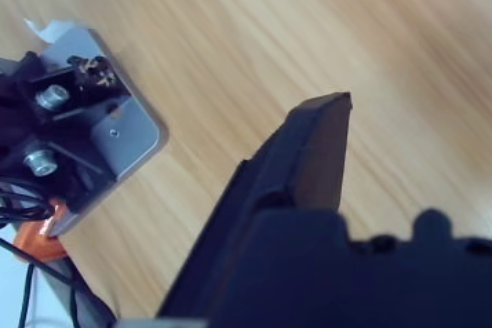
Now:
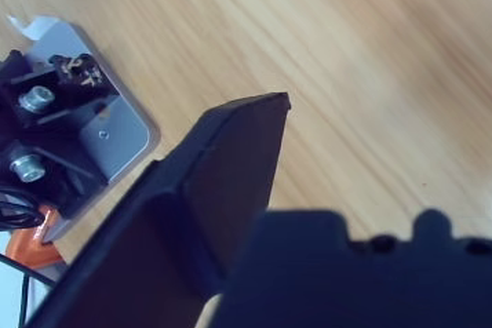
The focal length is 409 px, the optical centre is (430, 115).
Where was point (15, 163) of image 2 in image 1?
[29, 157]
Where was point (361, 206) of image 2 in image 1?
[362, 206]
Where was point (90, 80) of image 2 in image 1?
[104, 81]
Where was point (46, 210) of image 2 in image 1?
[55, 204]
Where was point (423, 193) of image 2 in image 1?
[420, 195]
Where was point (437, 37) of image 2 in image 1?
[434, 48]
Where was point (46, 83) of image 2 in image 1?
[62, 82]
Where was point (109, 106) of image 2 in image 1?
[121, 106]
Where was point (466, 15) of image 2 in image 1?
[461, 28]
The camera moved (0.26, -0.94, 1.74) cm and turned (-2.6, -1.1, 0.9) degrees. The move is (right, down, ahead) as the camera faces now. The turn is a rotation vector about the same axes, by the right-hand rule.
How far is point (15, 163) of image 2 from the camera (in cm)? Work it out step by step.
In image 1: (29, 157)
Lens distortion: too large to triangulate
Estimated depth: about 22.8 cm
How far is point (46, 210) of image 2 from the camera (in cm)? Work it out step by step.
In image 1: (55, 204)
Lens distortion: too large to triangulate
Estimated depth: about 24.8 cm
